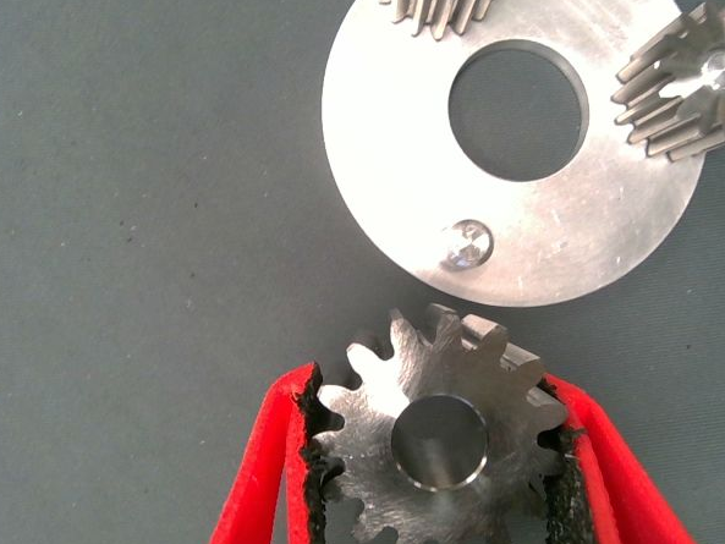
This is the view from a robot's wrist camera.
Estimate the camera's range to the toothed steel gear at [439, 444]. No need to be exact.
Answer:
Around 8 centimeters.
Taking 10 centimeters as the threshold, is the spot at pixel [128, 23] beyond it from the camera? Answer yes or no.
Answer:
Yes.
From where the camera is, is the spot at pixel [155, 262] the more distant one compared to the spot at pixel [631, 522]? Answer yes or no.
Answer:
Yes.
